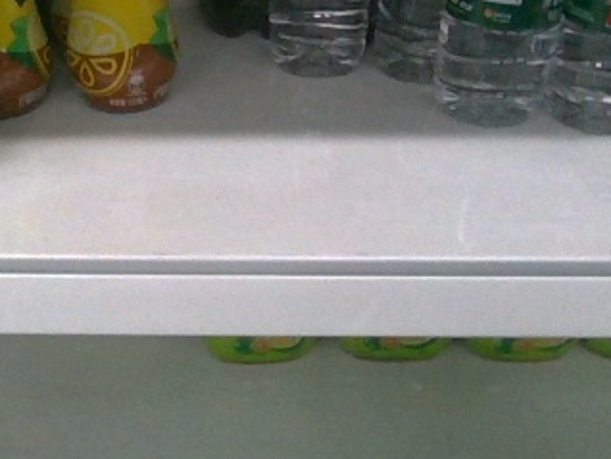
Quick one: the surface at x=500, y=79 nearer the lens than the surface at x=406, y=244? No
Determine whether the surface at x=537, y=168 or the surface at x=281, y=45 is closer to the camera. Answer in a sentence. Comparing how far the surface at x=537, y=168 and the surface at x=281, y=45 are from the camera, the nearer is the surface at x=537, y=168.
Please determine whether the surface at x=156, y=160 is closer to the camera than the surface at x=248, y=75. Yes
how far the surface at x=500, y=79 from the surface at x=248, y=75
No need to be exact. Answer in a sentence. The actual distance between the surface at x=500, y=79 and the surface at x=248, y=75 is close to 16 centimetres.
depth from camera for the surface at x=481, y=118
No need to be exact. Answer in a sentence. The range from the camera to the surface at x=481, y=118 is 46 centimetres.
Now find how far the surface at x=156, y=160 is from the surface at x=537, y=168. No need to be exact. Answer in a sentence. As the crow flies, the surface at x=537, y=168 to the surface at x=156, y=160 is 20 centimetres.
